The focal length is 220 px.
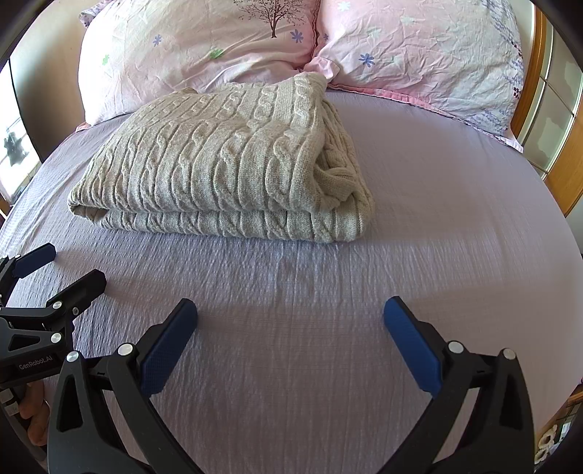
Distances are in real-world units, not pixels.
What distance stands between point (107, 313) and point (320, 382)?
15.7 cm

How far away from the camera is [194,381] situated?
0.347ft

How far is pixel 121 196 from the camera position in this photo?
0.12 meters

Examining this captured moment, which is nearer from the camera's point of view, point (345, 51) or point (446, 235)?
point (446, 235)

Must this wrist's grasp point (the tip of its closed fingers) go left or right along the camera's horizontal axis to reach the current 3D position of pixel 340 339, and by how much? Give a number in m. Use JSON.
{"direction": "right", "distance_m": 0.029}

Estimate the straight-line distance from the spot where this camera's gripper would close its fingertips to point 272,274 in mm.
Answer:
20

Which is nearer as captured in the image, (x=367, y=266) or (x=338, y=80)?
(x=367, y=266)

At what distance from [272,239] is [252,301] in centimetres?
4.1

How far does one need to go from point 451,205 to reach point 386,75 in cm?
21.3

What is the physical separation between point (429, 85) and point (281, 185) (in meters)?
0.31

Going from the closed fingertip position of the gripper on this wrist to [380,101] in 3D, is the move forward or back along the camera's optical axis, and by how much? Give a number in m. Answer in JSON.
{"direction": "forward", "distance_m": 0.101}

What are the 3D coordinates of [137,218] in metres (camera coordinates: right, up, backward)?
(-0.112, 0.014, -0.138)

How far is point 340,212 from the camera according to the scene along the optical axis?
12.7cm

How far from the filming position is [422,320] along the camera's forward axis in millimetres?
122

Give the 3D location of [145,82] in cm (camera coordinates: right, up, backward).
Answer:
(-22.1, 24.0, -22.8)

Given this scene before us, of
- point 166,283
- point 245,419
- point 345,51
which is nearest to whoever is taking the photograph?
point 245,419

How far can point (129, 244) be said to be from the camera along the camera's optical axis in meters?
0.14

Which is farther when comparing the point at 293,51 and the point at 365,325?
the point at 293,51

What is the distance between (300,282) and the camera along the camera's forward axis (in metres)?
0.13

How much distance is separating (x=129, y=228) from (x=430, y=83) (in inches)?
15.62

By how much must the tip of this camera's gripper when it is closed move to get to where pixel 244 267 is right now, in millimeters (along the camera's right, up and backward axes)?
(-29, 18, -9)

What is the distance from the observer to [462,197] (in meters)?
0.17

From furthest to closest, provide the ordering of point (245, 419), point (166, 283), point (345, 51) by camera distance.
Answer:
point (345, 51) → point (166, 283) → point (245, 419)

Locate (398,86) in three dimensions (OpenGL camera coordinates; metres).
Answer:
(0.161, 0.224, -0.246)

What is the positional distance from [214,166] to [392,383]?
0.16 m

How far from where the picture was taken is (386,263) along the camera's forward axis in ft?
0.46

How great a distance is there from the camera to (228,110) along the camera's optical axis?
0.448 feet
